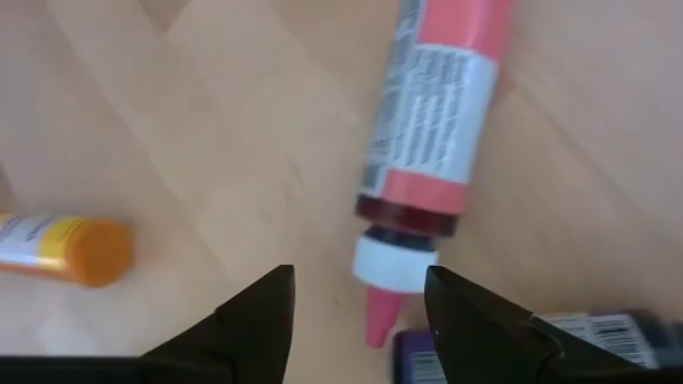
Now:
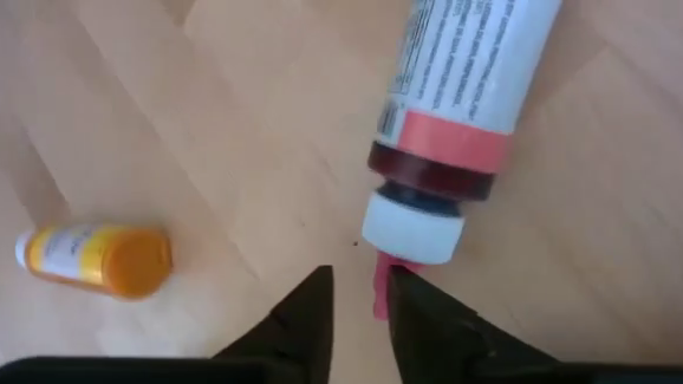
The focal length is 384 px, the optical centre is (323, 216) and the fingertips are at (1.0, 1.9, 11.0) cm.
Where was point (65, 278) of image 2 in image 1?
[19, 266]
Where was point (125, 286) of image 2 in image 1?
[86, 275]
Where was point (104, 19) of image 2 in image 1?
[82, 18]
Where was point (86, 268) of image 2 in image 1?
[46, 255]
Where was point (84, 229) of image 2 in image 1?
[43, 218]
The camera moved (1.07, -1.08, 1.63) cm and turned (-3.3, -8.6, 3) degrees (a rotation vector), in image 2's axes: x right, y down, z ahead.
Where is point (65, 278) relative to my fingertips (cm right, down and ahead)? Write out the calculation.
In image 1: (19, 266)
Lens distortion: small
With the camera's turn undone = (19, 266) rotated by (3.3, 8.6, -3) degrees = (107, 253)
Shift in x = 107 − 65 = 42 px
Pixels from centre = 107 − 323 = -216 px
Depth = (focal length × move right − pixels from centre × move ahead) / shift = (384 × 1.07 − (-216) × 1.63) / 42 = (410.88 − (-352.08)) / 42 = 762.96 / 42 = 18.2 cm
Right of the camera ≈ -12.4 cm
Down from the camera ≈ 2.9 cm
Offset = (right, down, depth) − fingertips = (-12.4, 2.9, 18.2) − (1.0, 1.9, 11.0) = (-13.4, 1.0, 7.2) cm
Between the fingers? no
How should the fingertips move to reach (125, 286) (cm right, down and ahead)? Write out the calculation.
In image 1: (86, 275)
Lens distortion: small
With the camera's turn undone = (86, 275) rotated by (3.3, 8.6, -3) degrees = (163, 259)
Shift in x = 163 − 125 = 38 px
Pixels from centre = 163 − 323 = -160 px
Depth = (focal length × move right − pixels from centre × move ahead) / shift = (384 × 1.07 − (-160) × 1.63) / 38 = (410.88 − (-260.8)) / 38 = 671.68 / 38 = 17.7 cm
Right of the camera = (x − centre x) × depth / focal length = (125 − 323) × 17.7 / 384 = -9.1 cm
Down from the camera = (y − centre y) × depth / focal length = (286 − 216) × 17.7 / 384 = 3.2 cm
Offset = (right, down, depth) − fingertips = (-9.1, 3.2, 17.7) − (1.0, 1.9, 11.0) = (-10.1, 1.3, 6.7) cm
Between the fingers? no
